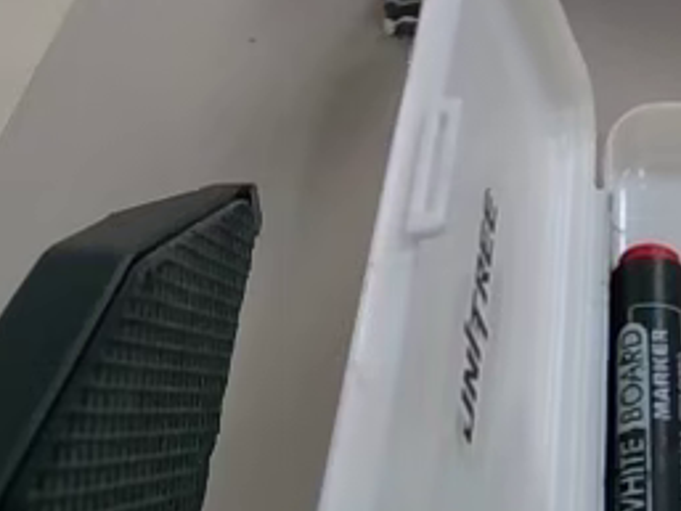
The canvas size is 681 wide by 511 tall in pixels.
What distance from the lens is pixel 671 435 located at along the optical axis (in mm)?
209

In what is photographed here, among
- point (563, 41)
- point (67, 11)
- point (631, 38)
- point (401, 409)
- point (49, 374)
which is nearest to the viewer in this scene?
point (49, 374)

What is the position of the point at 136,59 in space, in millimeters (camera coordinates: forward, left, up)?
(346, 64, 63)

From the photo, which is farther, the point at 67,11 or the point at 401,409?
the point at 67,11

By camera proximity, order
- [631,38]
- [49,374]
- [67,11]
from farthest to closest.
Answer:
[67,11] > [631,38] > [49,374]

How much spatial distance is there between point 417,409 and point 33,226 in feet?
0.604

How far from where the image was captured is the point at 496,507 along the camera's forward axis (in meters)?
0.187

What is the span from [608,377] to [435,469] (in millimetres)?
72

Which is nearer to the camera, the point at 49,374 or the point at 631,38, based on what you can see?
the point at 49,374

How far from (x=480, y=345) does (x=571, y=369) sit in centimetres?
4.0

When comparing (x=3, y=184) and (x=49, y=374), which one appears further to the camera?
(x=3, y=184)

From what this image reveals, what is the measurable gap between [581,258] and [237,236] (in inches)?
5.96

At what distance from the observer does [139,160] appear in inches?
12.60

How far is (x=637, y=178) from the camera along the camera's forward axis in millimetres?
264

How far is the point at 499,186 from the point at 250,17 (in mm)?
161

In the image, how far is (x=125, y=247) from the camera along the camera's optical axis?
0.270 feet

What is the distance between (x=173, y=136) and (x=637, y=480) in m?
0.178

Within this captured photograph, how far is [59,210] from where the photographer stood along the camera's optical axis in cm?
31.7

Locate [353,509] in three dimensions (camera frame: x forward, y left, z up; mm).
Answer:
(131, -2, -31)

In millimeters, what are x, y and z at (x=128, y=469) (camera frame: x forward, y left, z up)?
(76, 14, -14)

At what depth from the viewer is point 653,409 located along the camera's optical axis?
213 mm

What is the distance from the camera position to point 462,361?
18.1cm

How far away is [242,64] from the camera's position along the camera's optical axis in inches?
13.11
